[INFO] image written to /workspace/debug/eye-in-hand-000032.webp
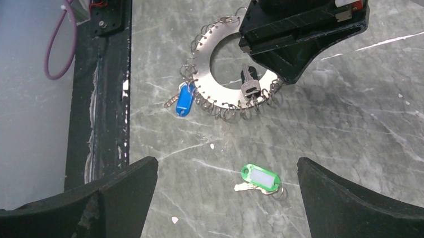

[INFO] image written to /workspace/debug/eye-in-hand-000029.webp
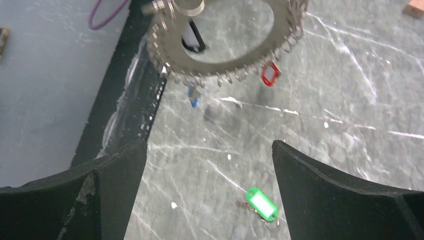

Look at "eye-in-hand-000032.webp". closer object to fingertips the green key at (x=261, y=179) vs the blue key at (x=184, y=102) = the green key
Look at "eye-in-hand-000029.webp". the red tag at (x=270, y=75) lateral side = right
